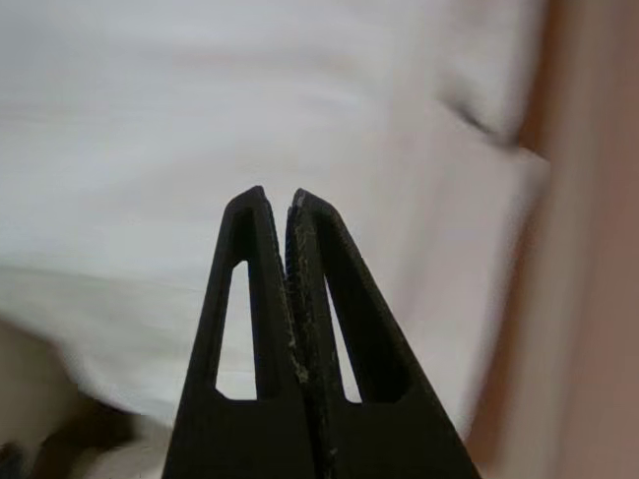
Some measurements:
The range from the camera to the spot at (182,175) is 256 millimetres.
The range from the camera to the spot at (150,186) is 244 millimetres.
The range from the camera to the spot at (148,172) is 239 millimetres.
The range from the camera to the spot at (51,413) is 1362 millimetres.
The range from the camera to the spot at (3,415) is 1177 millimetres.
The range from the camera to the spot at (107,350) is 454 millimetres.
